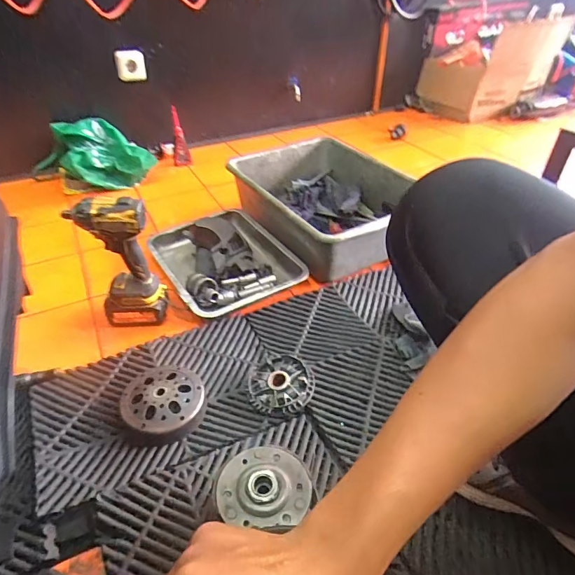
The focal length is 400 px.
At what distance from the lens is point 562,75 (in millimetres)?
1531

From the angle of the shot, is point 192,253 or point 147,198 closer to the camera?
point 192,253

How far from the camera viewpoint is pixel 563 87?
5.062 ft

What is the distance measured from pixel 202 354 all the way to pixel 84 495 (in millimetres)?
285

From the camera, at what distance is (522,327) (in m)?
0.24

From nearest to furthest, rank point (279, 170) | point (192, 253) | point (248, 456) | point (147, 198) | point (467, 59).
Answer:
point (248, 456) < point (192, 253) < point (279, 170) < point (147, 198) < point (467, 59)

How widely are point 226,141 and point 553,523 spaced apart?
134.3 cm

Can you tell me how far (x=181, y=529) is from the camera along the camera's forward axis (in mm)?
496

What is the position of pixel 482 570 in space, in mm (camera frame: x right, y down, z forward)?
(221, 322, 453)

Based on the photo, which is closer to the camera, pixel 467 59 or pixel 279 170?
pixel 279 170

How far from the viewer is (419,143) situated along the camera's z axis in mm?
1451

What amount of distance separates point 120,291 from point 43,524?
0.38m

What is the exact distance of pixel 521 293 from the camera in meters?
0.25

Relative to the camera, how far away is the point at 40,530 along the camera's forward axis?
0.48 metres

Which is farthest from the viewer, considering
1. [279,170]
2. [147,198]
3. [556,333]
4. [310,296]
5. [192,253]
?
[147,198]

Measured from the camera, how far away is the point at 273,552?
22.3cm

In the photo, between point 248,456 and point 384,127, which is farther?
point 384,127

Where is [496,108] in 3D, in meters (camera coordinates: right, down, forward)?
(0.732, -0.629, 1.497)

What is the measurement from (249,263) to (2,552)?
62.2cm

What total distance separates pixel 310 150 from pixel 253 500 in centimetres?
87.1

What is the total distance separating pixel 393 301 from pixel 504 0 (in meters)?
1.28

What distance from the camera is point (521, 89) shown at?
58.61 inches

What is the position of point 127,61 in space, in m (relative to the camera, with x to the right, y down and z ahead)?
(-0.471, -0.660, 1.195)
